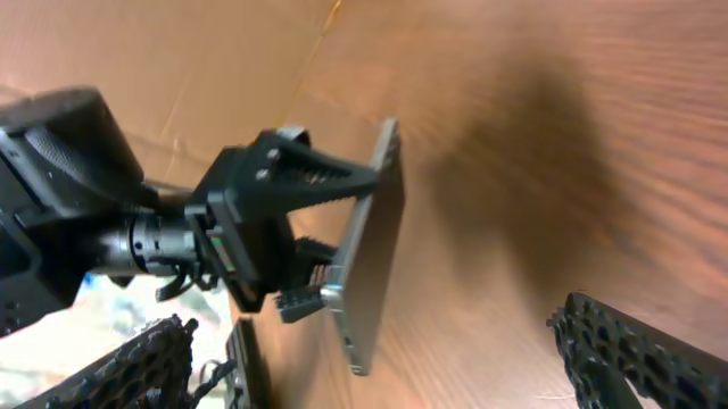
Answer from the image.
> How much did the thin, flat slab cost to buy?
The photo can't tell us that
> So how far is the spot at (x=521, y=185) from the phone at (x=370, y=261)? Give it in cm.
About 15.4 cm apart.
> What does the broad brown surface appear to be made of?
Wood, or something wood-look
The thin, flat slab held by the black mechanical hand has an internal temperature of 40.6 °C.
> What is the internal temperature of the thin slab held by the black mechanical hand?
40.6 °C
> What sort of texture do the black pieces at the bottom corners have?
A bumpy, studded texture
